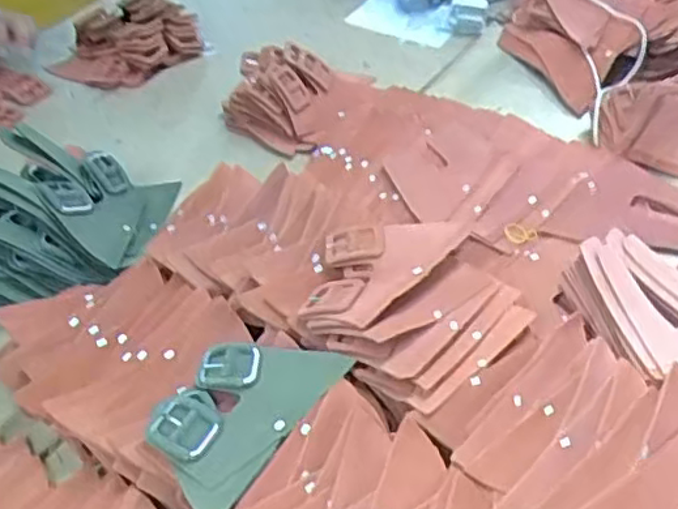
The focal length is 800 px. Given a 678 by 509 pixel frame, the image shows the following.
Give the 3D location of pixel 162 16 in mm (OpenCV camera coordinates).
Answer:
(-227, -307, 1038)

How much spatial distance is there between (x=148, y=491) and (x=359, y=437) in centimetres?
16.4

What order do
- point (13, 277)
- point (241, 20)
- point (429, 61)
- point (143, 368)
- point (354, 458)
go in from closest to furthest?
point (354, 458) < point (143, 368) < point (13, 277) < point (429, 61) < point (241, 20)

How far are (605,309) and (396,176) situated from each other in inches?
10.08

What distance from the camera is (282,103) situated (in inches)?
36.58

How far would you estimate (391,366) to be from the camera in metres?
0.617

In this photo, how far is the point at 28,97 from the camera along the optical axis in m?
0.989

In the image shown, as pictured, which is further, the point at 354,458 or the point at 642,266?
the point at 642,266

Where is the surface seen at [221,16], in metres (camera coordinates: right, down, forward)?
(-0.175, -0.354, 1.202)

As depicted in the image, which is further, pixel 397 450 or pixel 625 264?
pixel 625 264

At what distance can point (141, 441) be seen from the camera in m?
0.595

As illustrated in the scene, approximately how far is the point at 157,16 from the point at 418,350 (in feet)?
2.079

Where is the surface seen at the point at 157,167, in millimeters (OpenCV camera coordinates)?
(-220, -105, 968)

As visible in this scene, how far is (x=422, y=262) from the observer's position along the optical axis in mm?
664

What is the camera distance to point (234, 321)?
2.181ft

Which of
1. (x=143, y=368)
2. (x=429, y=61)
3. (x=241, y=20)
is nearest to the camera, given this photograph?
(x=143, y=368)

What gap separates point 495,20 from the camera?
3.593 ft

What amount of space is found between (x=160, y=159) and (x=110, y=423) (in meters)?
0.429

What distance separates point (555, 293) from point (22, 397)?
0.479 metres

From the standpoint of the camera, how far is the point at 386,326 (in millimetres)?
623

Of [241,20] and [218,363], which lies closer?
[218,363]

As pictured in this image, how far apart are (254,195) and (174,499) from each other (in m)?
0.312

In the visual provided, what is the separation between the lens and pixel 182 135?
3.118ft
